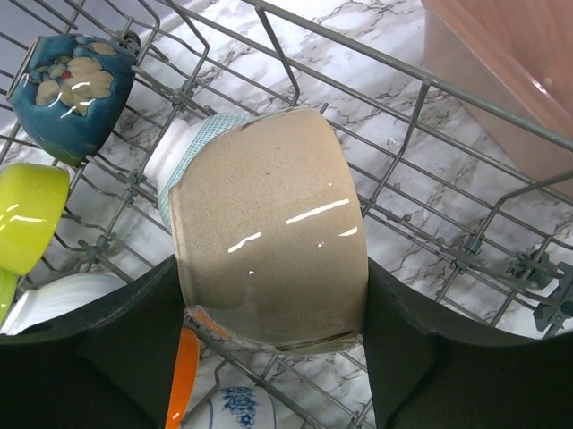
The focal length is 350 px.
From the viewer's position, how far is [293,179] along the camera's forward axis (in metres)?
0.122

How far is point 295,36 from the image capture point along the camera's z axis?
1.238 feet

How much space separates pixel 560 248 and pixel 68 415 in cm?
36.7

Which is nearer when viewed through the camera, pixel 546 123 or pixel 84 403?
pixel 84 403

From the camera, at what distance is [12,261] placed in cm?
31.4

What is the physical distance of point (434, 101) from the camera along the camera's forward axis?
339 mm

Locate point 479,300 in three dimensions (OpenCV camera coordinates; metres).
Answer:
(0.172, 0.074, 0.315)

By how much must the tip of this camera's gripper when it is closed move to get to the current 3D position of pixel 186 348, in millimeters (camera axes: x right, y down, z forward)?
(-77, 86, 135)

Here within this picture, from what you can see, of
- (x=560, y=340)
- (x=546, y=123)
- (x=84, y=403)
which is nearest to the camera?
(x=560, y=340)

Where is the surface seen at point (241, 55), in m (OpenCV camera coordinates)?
(-0.054, -0.182, 0.390)

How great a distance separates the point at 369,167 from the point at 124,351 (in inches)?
11.78

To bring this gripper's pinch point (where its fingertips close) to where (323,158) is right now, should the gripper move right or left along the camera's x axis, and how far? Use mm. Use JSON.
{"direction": "right", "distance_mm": 19}

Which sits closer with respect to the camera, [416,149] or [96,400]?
[96,400]

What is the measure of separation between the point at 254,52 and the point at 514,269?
0.339 meters

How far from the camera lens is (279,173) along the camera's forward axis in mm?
124

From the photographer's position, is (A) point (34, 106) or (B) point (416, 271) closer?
(A) point (34, 106)

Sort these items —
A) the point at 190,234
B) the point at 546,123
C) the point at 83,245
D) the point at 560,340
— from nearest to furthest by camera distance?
the point at 560,340 → the point at 190,234 → the point at 546,123 → the point at 83,245

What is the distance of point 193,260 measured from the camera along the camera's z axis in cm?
12.8

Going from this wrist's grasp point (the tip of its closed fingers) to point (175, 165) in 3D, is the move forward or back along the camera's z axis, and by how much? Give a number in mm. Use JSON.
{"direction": "forward", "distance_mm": 76}

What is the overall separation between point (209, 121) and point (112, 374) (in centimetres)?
18.3

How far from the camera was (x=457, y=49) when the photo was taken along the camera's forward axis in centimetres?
25.7

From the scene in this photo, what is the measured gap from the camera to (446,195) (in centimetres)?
33.0

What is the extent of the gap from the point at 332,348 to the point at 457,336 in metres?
0.080

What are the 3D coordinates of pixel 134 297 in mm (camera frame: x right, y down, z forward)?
(-43, 22, 97)

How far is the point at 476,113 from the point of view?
1.037 feet

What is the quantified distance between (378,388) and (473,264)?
0.664 feet

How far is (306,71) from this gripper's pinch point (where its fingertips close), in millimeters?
178
